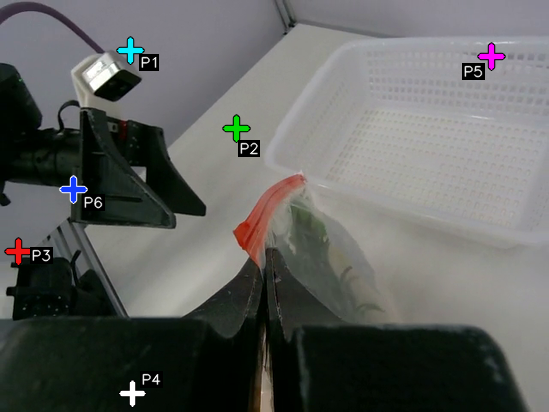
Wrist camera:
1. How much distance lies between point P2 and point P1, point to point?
About 27.3 cm
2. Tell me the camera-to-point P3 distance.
About 74.5 cm
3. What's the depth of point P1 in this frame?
About 69.3 cm
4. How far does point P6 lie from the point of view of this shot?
About 29.1 cm
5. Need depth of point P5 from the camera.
About 42.0 cm
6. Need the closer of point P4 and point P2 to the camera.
Point P4
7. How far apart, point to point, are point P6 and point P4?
About 31.1 cm
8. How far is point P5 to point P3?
About 95.4 cm
